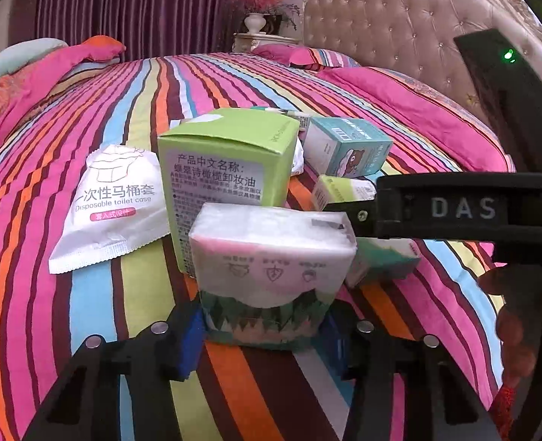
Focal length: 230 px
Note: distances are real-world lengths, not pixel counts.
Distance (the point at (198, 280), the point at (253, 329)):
3 centimetres
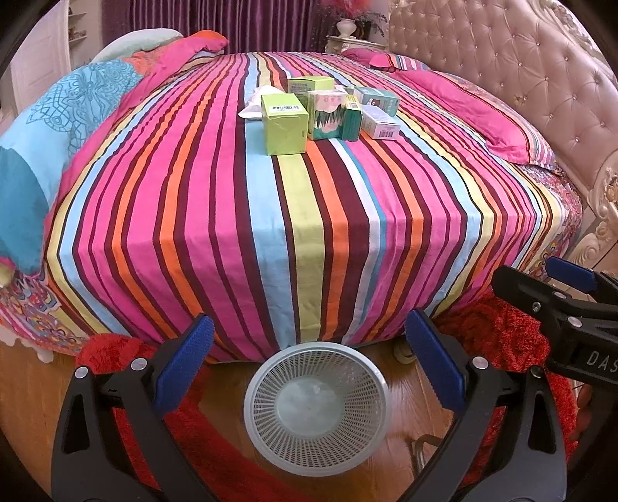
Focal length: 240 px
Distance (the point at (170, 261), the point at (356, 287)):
22 centimetres
